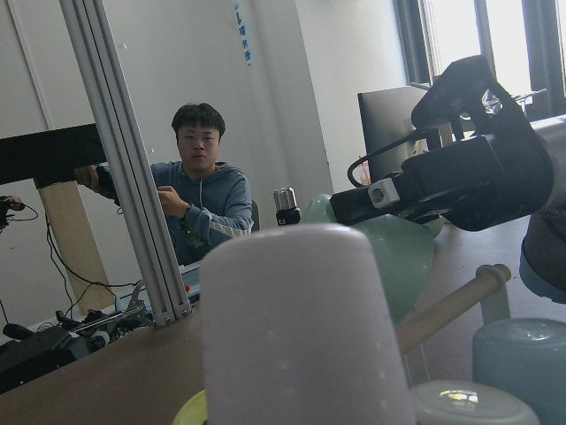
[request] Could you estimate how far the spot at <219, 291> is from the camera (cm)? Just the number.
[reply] 10.9
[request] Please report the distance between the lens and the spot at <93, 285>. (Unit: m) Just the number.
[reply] 1.235
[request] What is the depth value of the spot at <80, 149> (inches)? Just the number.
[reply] 47.7
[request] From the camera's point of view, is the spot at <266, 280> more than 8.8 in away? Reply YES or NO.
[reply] NO.
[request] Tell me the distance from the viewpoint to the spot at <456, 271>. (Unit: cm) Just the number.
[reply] 70.3
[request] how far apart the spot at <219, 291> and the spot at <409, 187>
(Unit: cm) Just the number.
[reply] 19.1
